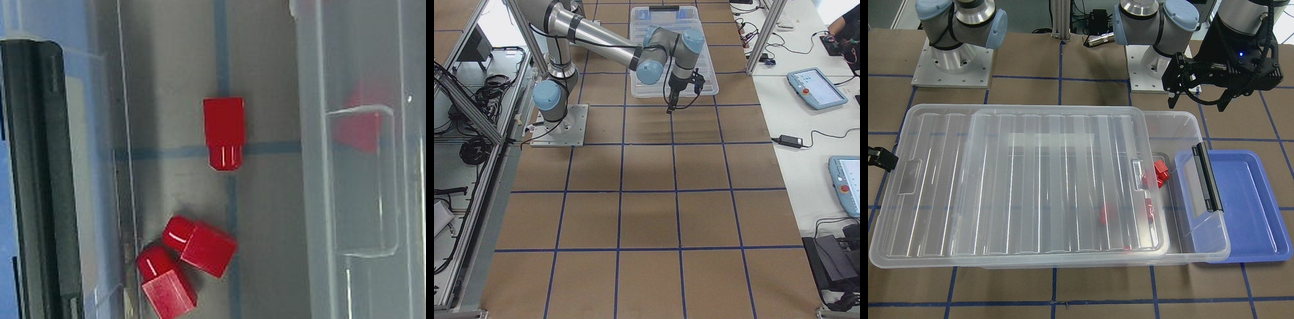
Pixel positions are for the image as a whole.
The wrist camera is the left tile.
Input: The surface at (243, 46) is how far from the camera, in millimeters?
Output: approximately 499 millimeters
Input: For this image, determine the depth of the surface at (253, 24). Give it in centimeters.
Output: approximately 49.8 centimeters
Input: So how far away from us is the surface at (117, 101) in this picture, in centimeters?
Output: approximately 50.0 centimeters
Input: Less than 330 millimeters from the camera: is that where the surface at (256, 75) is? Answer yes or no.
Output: no
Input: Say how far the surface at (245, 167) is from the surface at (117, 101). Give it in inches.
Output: approximately 4.7 inches
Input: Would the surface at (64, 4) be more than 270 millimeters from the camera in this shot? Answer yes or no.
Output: yes
